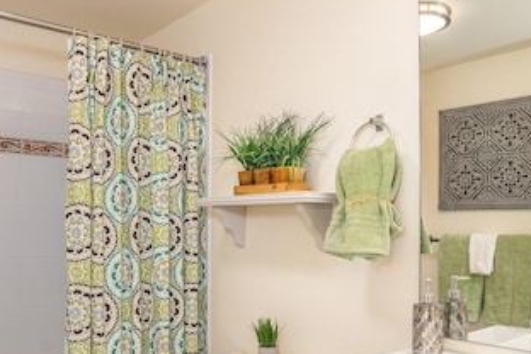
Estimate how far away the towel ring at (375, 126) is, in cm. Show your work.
Endpoints: (349, 143), (392, 134)
Actual size: about 13.9 cm
Size in pixels = sqrt((392 - 349)^2 + (143 - 134)^2) = 44 px
Focal length: about 510 px
Distance from the camera = focal length * actual size / size in pixels = 510 * 13.9 / 44 = 161.1 cm
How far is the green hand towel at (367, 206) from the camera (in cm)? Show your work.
Endpoints: (387, 137), (365, 258)
Actual size: about 36.7 cm
Size in pixels = sqrt((387 - 365)^2 + (258 - 137)^2) = 123 px
Distance from the camera = focal length * actual size / size in pixels = 510 * 36.7 / 123 = 152.2 cm
